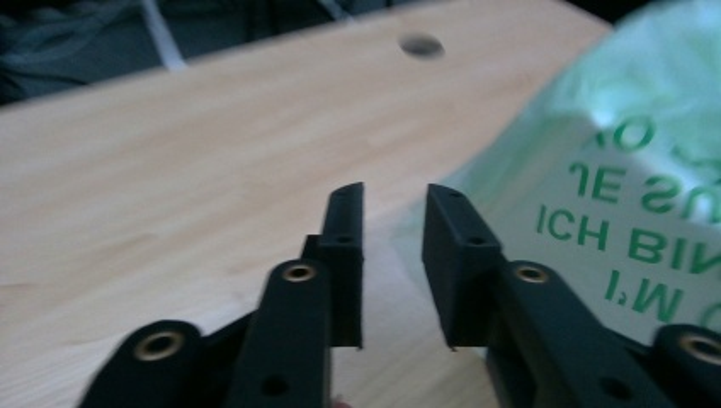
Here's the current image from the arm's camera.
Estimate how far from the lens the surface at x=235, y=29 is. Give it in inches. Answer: Around 63.7 in
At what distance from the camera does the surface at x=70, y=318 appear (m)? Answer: Around 0.212 m
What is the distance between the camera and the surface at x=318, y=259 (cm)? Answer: Around 8.0 cm
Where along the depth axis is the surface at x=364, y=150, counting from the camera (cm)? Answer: Around 30.9 cm
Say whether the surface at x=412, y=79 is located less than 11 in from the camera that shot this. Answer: No
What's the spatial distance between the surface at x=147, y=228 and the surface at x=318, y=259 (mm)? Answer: Around 221 mm
